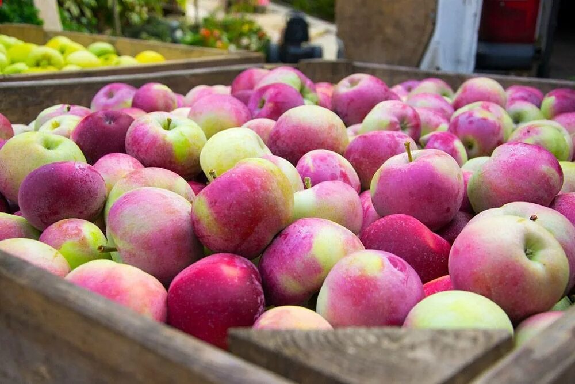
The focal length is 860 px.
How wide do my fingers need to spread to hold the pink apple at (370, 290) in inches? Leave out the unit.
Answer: 2.7
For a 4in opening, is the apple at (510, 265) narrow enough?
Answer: yes
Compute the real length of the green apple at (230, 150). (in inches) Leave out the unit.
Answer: 2.3
